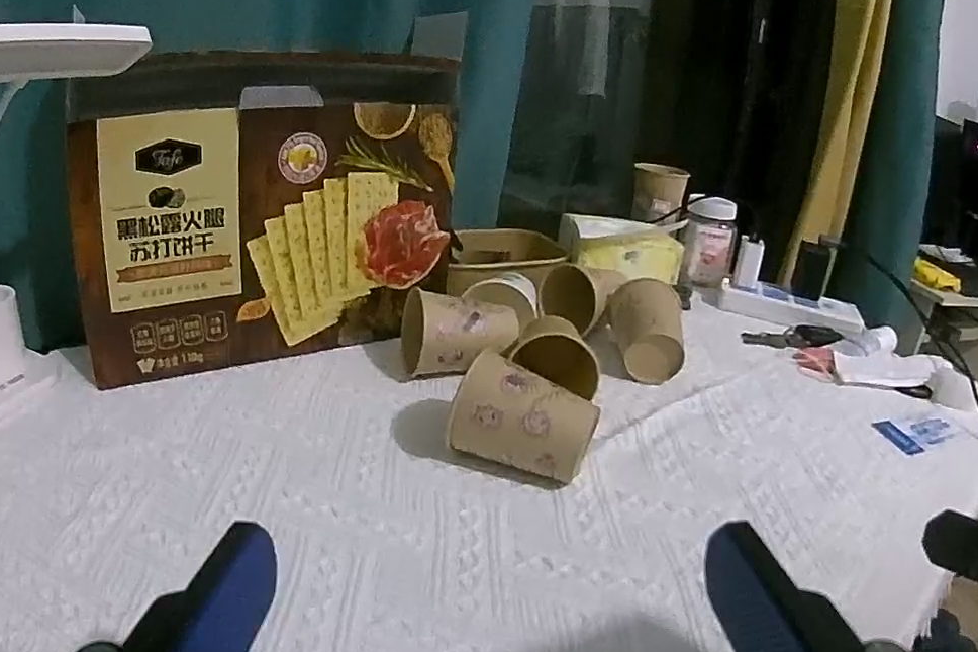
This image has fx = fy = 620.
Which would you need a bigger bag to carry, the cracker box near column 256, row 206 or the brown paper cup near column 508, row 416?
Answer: the cracker box
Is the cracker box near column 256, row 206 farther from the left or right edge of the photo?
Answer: right
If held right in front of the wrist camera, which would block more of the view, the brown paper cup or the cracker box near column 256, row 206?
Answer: the cracker box
